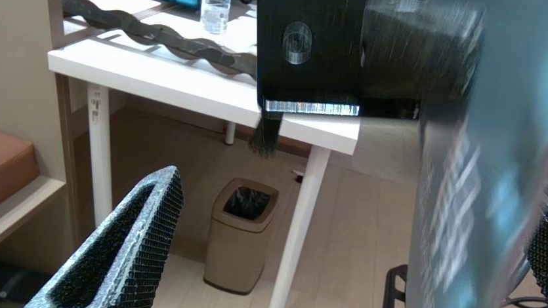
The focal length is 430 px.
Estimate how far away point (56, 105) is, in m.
0.828
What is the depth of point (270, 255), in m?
1.521
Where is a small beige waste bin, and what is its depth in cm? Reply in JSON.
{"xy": [246, 200], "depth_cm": 129.6}
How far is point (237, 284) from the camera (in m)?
1.319
